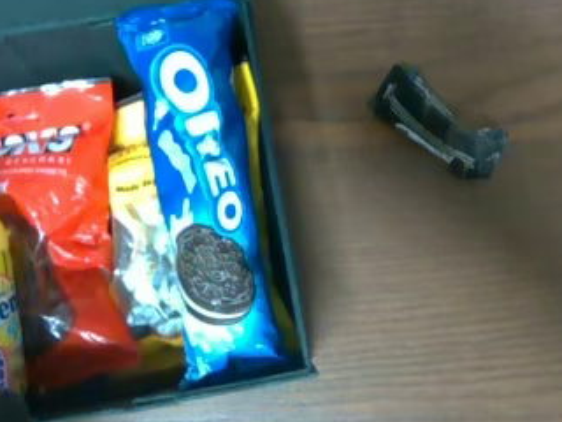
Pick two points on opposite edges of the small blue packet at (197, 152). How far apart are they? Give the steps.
Real span ~ 17.2 cm
Opposite edges: (175, 6), (233, 376)
Span in pixels = sqrt((233 - 175)**2 + (376 - 6)**2) = 375 px
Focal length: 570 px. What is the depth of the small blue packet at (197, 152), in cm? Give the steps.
Depth = focal length * real span / span in pixels = 570 * 17.2 / 375 = 26.1 cm
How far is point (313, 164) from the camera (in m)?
0.344
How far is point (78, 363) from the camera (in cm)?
28.1
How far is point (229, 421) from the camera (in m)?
0.314
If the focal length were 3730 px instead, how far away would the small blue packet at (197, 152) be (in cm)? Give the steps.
Depth = focal length * real span / span in pixels = 3730 * 17.2 / 375 = 171.1 cm
